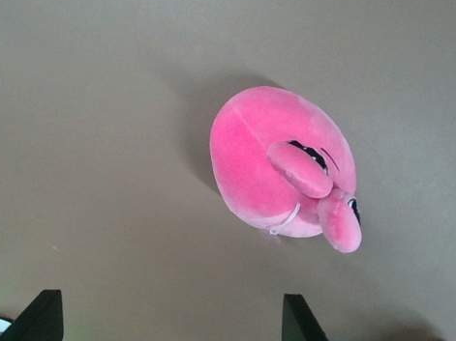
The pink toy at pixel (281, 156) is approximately 16.4 centimeters in width.
